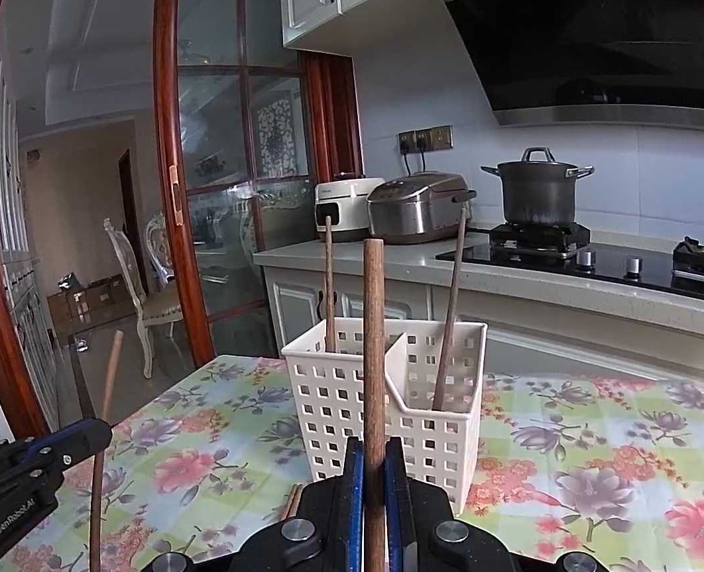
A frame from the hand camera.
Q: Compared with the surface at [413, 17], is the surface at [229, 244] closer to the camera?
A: no
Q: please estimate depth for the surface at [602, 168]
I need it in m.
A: 1.03m
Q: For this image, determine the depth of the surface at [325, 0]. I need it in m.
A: 1.22m
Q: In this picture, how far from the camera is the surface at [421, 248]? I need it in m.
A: 1.13m
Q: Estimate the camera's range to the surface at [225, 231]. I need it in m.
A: 1.58m
